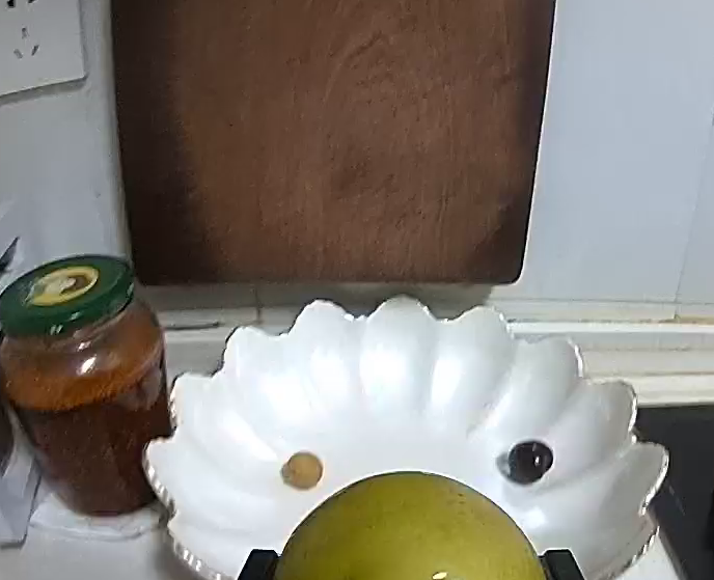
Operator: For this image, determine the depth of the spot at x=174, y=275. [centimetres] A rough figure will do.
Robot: Estimated at 43cm.
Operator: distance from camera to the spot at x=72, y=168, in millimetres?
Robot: Roughly 419mm.
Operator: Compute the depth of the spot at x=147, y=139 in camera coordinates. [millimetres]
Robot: Estimated at 385mm.
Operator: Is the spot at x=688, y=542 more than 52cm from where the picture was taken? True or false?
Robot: false
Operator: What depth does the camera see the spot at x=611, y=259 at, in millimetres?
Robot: Its depth is about 468mm.
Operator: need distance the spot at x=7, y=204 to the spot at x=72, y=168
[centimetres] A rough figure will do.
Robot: Approximately 5cm.
